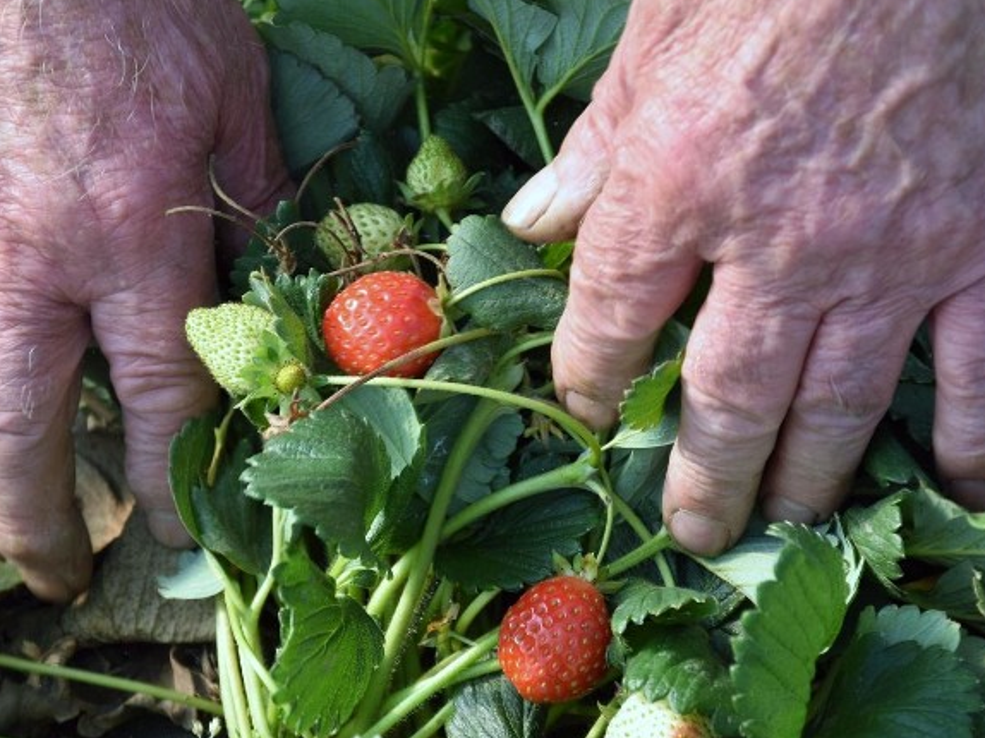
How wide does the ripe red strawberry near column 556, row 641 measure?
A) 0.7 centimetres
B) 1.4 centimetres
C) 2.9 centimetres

C)

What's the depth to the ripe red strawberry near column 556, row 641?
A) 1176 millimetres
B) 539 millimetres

B)

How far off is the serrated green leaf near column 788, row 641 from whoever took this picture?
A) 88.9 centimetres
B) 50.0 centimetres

B)

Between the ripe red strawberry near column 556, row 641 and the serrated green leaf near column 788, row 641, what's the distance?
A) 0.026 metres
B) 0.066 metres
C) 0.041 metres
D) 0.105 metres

B)

